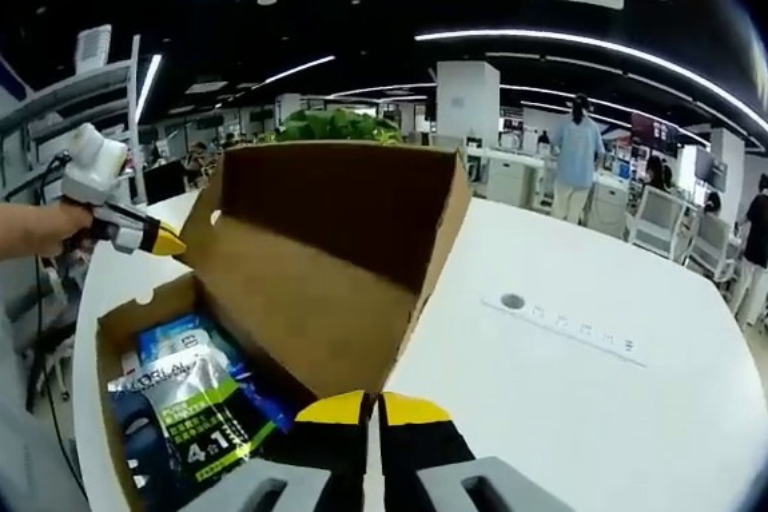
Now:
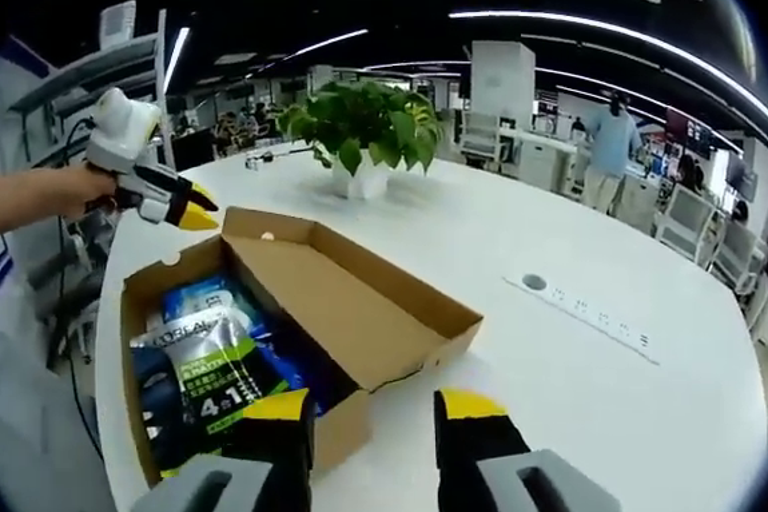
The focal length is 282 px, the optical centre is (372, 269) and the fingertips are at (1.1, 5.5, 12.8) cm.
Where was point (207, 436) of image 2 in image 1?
[197, 483]
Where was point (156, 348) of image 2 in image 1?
[135, 391]
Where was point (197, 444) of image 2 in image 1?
[188, 492]
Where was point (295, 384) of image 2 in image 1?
[280, 424]
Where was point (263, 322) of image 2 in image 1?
[242, 361]
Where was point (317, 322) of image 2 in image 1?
[297, 360]
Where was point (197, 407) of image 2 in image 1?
[183, 453]
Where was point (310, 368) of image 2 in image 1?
[292, 407]
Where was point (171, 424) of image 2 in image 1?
[158, 472]
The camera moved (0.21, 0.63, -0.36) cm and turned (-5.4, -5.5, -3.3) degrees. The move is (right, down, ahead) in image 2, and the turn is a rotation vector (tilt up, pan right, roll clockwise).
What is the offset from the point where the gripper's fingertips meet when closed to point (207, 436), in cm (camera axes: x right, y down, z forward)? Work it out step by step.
Same point in image 1: (197, 483)
Lens distortion: too large to triangulate
Estimated depth ≈ 14.1 cm
Right of the camera ≈ -11.1 cm
Down from the camera ≈ 11.3 cm
Offset = (right, down, depth) − fingertips = (-11.1, 11.3, 14.1) − (1.1, 5.5, 12.8) = (-12.2, 5.8, 1.3) cm
Between the fingers? no
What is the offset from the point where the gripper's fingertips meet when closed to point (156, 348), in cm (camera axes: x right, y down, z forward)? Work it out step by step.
Same point in image 1: (135, 391)
Lens distortion: too large to triangulate
Estimated depth ≈ 19.4 cm
Right of the camera ≈ -19.6 cm
Down from the camera ≈ 7.2 cm
Offset = (right, down, depth) − fingertips = (-19.6, 7.2, 19.4) − (1.1, 5.5, 12.8) = (-20.7, 1.7, 6.6) cm
Between the fingers? no
